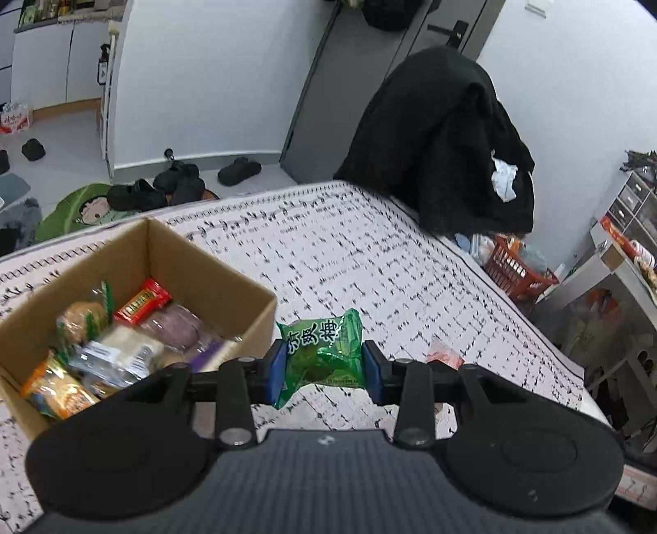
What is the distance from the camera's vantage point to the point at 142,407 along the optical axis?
0.063 m

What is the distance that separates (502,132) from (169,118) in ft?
4.032

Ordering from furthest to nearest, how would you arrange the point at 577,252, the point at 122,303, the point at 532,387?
1. the point at 577,252
2. the point at 532,387
3. the point at 122,303

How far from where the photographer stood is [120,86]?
801 mm

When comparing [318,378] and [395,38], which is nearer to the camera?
[318,378]

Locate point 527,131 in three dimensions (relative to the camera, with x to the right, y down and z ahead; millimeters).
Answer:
(635, -447, 726)

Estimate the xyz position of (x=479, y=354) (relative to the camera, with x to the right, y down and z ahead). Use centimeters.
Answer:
(21.9, 11.4, 38.4)

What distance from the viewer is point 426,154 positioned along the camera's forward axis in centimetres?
51.4

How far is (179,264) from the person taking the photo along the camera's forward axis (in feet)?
0.843

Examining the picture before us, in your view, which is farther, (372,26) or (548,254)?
(372,26)

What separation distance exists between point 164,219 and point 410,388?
0.394 m

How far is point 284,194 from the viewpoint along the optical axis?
508 millimetres

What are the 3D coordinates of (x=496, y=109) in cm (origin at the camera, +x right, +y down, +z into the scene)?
(38.0, -36.7, 52.7)

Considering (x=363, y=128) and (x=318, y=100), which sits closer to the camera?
(x=363, y=128)

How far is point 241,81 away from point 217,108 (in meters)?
0.167

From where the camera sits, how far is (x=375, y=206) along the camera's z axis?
57.4 centimetres

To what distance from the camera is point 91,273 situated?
0.202m

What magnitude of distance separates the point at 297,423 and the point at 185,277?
168 mm

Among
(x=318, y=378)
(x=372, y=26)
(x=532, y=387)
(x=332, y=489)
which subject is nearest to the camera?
(x=332, y=489)

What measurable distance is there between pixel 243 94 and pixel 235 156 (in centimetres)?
33.2

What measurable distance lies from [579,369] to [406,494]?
2.033 ft

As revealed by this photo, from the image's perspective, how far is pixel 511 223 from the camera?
638 mm

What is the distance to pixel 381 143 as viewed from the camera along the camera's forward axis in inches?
21.66
